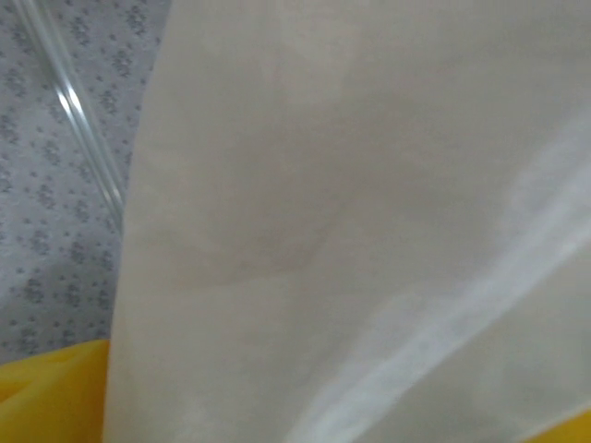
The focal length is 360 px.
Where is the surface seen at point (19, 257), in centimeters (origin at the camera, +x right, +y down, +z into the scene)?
(-48.5, 6.1, 62.0)

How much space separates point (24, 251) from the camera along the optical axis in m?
0.628

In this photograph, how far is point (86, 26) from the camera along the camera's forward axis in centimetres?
65.4

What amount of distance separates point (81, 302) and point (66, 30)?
1.730ft

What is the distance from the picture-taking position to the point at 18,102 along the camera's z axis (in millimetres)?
632

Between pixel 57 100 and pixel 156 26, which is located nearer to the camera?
pixel 156 26

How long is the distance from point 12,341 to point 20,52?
505 mm

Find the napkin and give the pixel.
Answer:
(350, 221)

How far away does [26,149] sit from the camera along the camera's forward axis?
0.641 metres

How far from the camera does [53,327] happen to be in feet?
2.219

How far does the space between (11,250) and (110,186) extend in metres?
0.248

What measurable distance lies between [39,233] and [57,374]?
0.728m

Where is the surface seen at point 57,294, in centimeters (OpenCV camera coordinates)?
(-46.5, 14.0, 68.9)

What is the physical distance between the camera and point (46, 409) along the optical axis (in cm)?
6.7

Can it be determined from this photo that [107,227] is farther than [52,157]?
Yes

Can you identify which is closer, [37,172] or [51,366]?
[51,366]

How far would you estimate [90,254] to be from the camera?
0.776 meters

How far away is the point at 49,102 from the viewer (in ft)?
2.264
